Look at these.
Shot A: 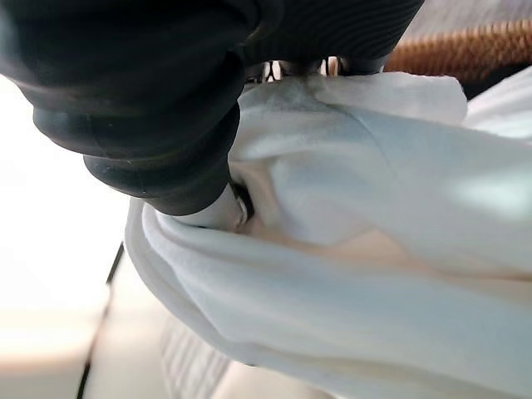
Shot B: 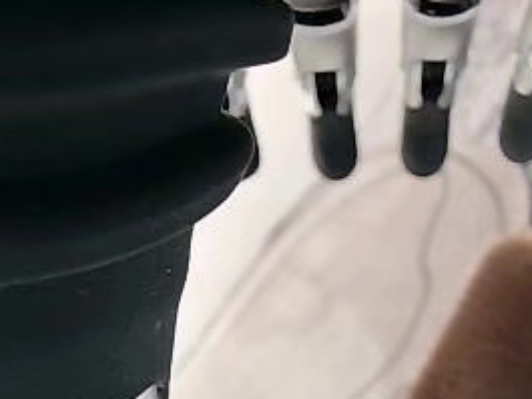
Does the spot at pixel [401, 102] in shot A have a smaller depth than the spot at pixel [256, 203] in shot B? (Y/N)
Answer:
Y
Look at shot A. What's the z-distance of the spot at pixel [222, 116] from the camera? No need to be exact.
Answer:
7 cm
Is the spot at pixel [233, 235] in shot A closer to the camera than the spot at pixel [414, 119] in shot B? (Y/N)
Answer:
Y
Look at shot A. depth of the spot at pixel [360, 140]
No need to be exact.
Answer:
8 cm
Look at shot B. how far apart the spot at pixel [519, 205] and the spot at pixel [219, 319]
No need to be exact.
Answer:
49 cm
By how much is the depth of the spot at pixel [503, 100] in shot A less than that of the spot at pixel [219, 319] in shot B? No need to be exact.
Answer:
79 cm
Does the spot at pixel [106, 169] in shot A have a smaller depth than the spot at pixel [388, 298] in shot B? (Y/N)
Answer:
Y
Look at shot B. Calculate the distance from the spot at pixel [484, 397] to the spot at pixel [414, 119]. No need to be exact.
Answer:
22 cm
